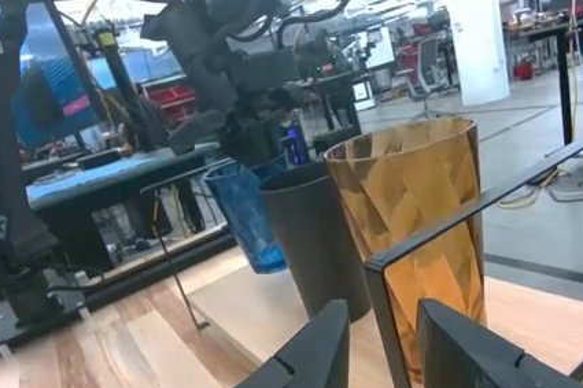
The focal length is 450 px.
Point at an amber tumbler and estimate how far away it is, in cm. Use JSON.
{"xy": [406, 169], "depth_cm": 23.2}
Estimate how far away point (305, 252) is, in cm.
36.4
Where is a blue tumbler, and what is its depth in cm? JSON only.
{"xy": [232, 180], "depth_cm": 44.7}
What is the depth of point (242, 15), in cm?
43.1
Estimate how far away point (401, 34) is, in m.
4.822
